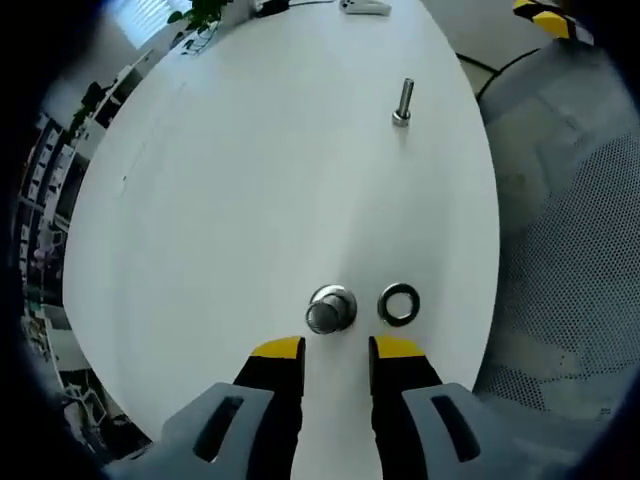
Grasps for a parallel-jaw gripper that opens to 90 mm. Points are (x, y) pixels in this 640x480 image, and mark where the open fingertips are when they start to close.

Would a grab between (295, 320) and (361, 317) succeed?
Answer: Yes

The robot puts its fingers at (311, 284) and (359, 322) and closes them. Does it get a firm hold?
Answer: Yes

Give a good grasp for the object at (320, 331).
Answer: [[306, 290], [350, 332]]

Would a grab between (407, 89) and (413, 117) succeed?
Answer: Yes

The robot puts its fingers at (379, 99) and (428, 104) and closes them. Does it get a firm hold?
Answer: Yes

